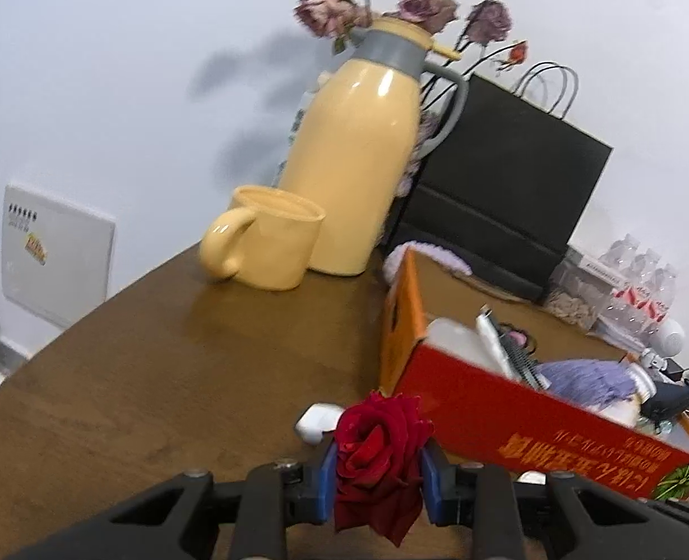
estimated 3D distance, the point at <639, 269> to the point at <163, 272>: 810 millimetres
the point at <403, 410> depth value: 143 millimetres
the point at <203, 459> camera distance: 193 millimetres
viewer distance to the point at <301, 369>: 301 millimetres
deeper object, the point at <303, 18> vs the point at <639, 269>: the point at <639, 269>
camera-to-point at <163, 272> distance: 363 millimetres
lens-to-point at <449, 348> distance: 330 millimetres
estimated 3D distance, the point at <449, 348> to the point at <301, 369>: 122 millimetres
